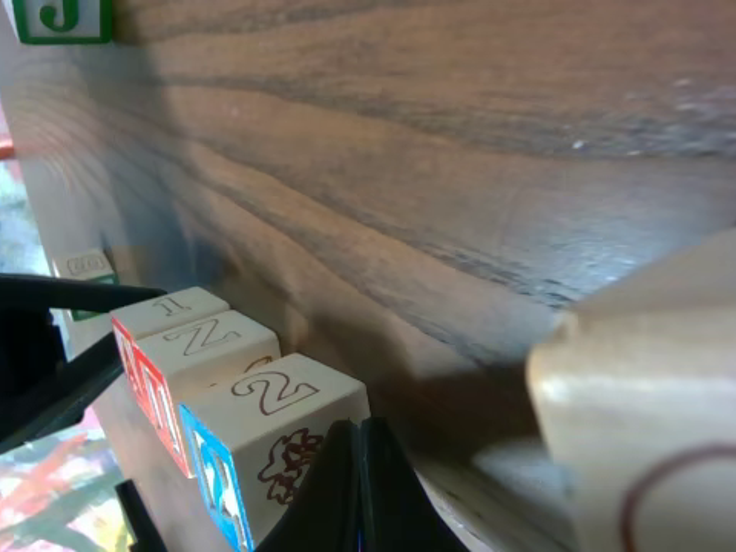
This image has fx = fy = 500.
**In this photo, does the surface at column 177, row 25 lie less than 0.29 m from the point the shot was taken from?**
yes

**Check which of the surface at column 327, row 111 and the surface at column 77, row 186 is farther from the camera.**
the surface at column 77, row 186

**What is the depth value of the surface at column 339, row 129? Give it in m.**
0.085 m

**How far into the scene is the surface at column 407, row 427, counting from the camera? Give it in m.**
0.093 m

**how far between the surface at column 339, row 129 and the surface at column 327, row 111
Give it in m.**
0.004 m

**How far is the surface at column 238, row 463 from where the picture was taken? Give it in m.**
0.087 m

**distance camera the surface at column 422, row 201
Give it in m.**
0.073 m

